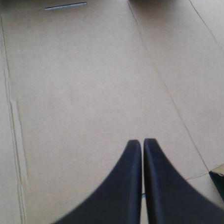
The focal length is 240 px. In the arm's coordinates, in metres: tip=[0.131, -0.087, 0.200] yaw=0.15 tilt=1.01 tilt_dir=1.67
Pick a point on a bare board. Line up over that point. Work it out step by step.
Bare board: at (108, 85)
Spot straight below the gripper: (132, 214)
Offset right in the picture ≈ -0.030 m
Offset up in the picture ≈ 0.142 m
Picture right, in the arm's axes = (cos(yaw), sin(yaw)) = (cos(0.15), sin(0.15)) = (0.989, 0.149)
Picture up, in the arm's axes = (-sin(yaw), cos(yaw)) = (-0.149, 0.989)
Move = offset right × picture right + offset up × picture up = -0.030 × (0.989, 0.149) + 0.142 × (-0.149, 0.989) = (-0.051, 0.136) m
Target = tip + move = (0.131, -0.087) + (-0.051, 0.136) = (0.080, 0.049) m
Length of the move = √((-0.051)² + 0.136²) = 0.145 m
Already lined up (within 0.02 m)? 0.145 ≥ 0.02, so no
